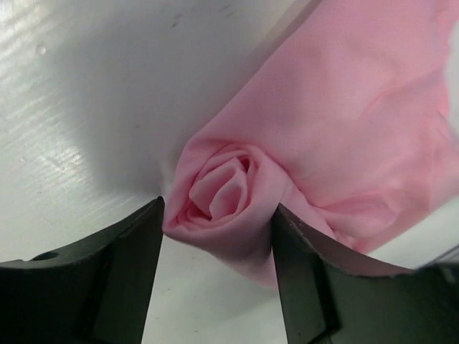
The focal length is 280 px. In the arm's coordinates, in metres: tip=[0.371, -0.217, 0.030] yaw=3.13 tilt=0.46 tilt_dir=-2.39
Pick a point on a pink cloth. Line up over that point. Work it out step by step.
Pink cloth: pixel (337, 132)
Spot straight below the gripper: (217, 207)
Gap right in the image ~ 0.072 m
Gap up in the image ~ 0.030 m
Image right, in the arm's axes = (cos(yaw), sin(yaw)) = (cos(3.13), sin(3.13)) = (-1.000, 0.012)
Image up, in the arm's axes = (-sin(yaw), cos(yaw)) = (-0.012, -1.000)
Move = gap right * image right + gap up * image up = 0.072 * (-1.000, 0.012) + 0.030 * (-0.012, -1.000) = (-0.072, -0.029) m
Target = tip + move = (0.371, -0.217) + (-0.072, -0.029) = (0.299, -0.246) m
Distance to move = sqrt((-0.072)**2 + (-0.029)**2) = 0.078 m
Lined up before the move (within 0.02 m)? 0.078 >= 0.02, so no
